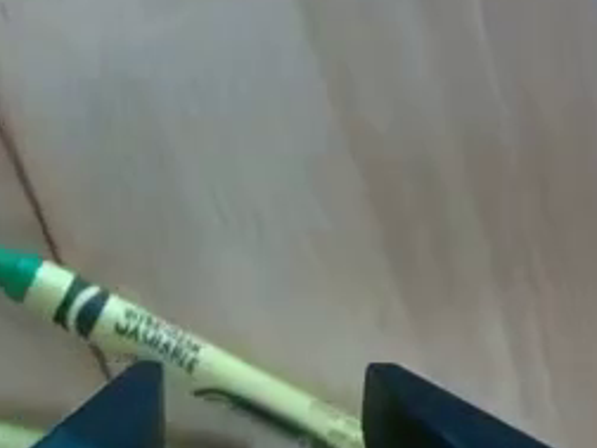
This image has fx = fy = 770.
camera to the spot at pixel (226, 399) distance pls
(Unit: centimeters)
12.9 cm
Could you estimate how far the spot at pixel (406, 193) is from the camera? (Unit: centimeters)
12.8 cm
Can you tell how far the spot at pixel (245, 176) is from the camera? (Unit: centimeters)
12.5 cm
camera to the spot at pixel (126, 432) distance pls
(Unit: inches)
3.1 in
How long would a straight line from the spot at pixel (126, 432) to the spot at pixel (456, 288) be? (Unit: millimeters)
69 mm
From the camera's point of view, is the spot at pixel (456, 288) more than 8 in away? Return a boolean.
False
